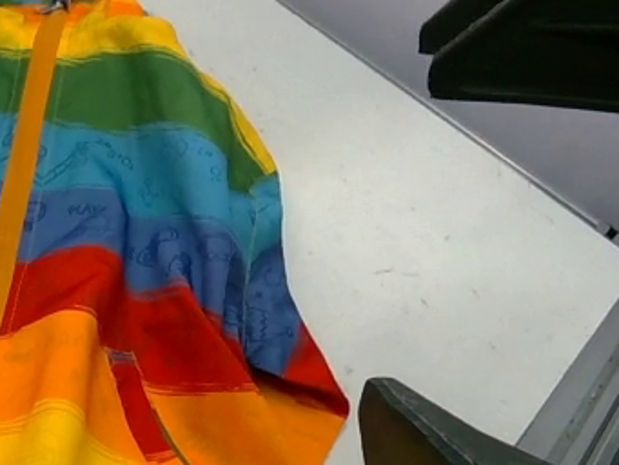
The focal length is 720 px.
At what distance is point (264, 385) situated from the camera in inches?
16.40

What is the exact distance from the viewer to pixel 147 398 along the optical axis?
369 millimetres

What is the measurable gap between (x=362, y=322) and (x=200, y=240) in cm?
15.0

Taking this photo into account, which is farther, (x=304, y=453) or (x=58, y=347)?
(x=304, y=453)

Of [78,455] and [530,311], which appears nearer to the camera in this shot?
[78,455]

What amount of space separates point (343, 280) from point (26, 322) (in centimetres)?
23.9

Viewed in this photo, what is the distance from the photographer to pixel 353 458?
41.4cm

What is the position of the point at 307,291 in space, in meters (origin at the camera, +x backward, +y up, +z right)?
(-0.497, -0.041, -0.002)

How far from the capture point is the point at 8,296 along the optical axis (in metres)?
0.36

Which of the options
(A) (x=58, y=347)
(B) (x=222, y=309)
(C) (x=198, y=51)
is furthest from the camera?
(C) (x=198, y=51)

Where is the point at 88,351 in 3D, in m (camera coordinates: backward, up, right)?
(-0.333, -0.058, -0.108)

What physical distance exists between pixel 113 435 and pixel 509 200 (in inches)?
17.87

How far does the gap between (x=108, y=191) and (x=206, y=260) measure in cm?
8.4

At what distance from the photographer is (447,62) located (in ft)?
0.83

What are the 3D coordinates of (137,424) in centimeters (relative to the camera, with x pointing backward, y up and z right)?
(-35.2, -9.8, -8.8)

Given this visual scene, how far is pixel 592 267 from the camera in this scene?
64.9cm

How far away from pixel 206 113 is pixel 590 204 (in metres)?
0.46

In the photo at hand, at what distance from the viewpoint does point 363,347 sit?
48.0 cm

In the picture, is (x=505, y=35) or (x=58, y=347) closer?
(x=505, y=35)

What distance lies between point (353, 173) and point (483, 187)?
13.2 centimetres

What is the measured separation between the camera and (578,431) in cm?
50.8

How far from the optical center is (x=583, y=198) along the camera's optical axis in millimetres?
759

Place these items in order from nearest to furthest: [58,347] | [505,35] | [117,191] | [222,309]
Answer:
[505,35]
[58,347]
[222,309]
[117,191]
